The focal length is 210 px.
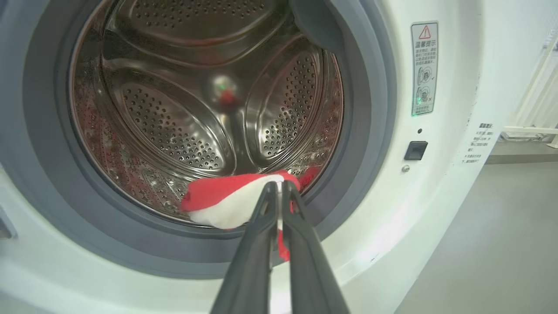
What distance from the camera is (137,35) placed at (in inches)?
15.50

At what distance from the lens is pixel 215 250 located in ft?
0.856

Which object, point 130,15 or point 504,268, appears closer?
point 130,15

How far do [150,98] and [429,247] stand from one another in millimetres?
594

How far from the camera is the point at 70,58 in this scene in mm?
178

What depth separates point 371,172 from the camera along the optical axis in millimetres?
227

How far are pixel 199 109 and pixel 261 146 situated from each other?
172mm

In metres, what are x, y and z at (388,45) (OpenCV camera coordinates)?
(0.086, -0.099, 0.167)

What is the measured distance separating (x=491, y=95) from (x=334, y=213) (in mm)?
196

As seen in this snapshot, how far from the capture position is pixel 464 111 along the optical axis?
20.2 centimetres

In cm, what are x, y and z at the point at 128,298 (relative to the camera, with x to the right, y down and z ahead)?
(-17.7, 15.1, 23.7)

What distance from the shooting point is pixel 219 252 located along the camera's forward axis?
0.856 ft

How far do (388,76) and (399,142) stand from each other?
7.3 cm

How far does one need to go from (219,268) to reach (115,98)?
16.50 inches

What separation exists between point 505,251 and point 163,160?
46.13 inches

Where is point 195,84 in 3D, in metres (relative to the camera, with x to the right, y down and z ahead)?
(-0.190, -0.187, 0.467)

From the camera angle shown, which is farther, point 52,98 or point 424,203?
point 424,203

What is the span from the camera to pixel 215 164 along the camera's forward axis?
55.0cm

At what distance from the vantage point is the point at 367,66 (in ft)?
0.565

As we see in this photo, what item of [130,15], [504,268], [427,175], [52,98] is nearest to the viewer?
[52,98]

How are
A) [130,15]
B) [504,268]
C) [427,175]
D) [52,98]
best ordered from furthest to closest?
[504,268] > [130,15] > [427,175] > [52,98]

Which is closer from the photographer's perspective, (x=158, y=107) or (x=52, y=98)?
(x=52, y=98)

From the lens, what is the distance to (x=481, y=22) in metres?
0.159
